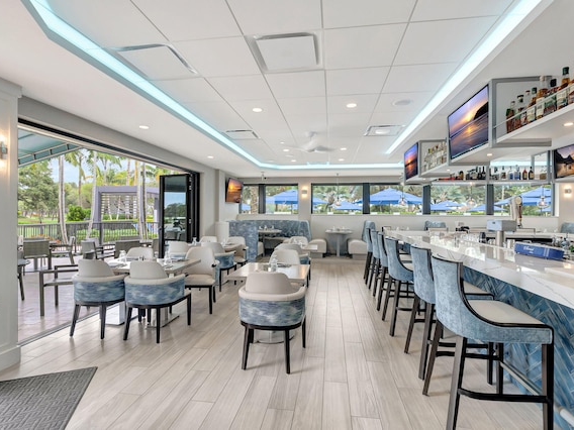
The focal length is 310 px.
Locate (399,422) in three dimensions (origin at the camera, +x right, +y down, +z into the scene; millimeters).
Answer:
(796, 1464, 2140)

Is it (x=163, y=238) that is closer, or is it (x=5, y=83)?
(x=5, y=83)

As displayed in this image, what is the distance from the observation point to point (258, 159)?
882 cm

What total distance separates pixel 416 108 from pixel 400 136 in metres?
1.62

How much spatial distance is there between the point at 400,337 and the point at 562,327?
177cm

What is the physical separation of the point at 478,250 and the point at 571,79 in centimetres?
173

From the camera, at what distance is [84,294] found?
11.9 ft

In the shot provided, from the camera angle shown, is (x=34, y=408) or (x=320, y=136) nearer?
(x=34, y=408)

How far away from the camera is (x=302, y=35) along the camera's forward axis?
2.63 meters

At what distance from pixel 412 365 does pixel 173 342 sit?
2.57 m

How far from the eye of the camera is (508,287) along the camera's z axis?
2676 millimetres

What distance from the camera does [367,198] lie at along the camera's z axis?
1117 centimetres

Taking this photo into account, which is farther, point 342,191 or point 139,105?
point 342,191

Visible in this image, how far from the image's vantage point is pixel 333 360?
3.05 meters

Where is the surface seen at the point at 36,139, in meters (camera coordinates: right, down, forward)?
(-5.82, -1.76, 7.26)

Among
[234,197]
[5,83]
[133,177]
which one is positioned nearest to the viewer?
[5,83]

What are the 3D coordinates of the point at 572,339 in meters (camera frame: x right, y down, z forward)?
(1.87, 0.82, 1.97)

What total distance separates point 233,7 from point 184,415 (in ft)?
9.87

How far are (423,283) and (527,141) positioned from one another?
1.91m

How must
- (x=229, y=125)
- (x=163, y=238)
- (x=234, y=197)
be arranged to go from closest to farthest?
1. (x=229, y=125)
2. (x=163, y=238)
3. (x=234, y=197)

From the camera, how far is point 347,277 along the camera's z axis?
695cm

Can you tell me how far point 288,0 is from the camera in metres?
2.18

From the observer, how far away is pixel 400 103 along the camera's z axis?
4214 millimetres
